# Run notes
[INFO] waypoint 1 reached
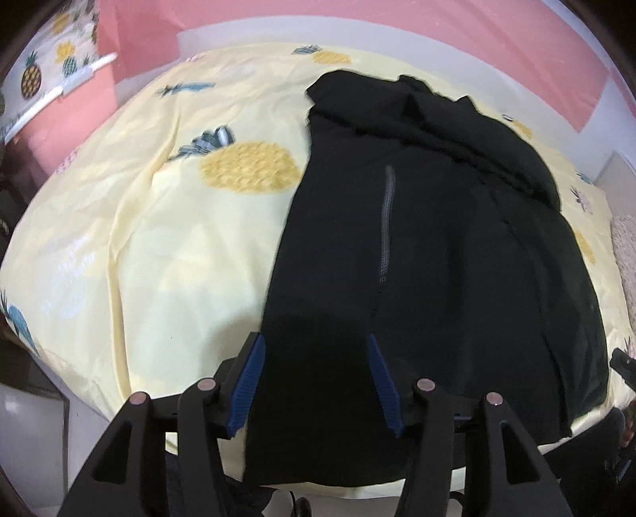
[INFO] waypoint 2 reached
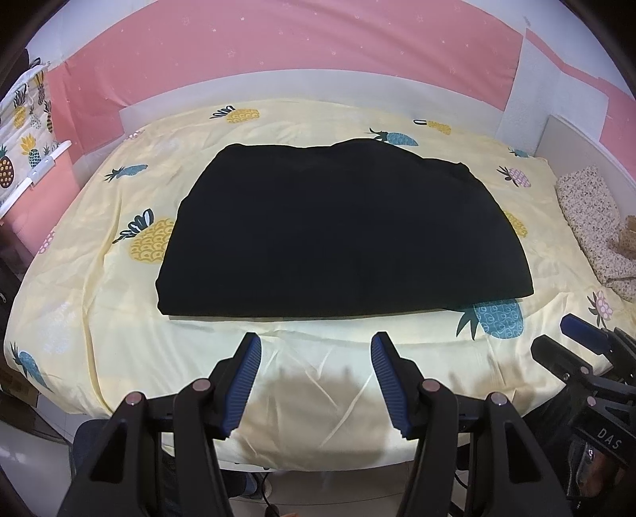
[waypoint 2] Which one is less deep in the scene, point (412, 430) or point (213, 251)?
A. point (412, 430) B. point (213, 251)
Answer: A.
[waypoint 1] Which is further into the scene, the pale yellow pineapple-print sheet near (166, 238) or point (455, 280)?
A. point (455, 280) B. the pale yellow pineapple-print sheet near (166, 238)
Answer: B.
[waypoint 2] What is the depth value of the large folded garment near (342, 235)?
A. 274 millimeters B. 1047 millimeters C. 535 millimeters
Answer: A.
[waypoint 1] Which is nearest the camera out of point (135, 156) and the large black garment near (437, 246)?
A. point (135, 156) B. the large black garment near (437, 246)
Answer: B.
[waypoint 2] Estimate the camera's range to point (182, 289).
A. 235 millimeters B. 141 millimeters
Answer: A.
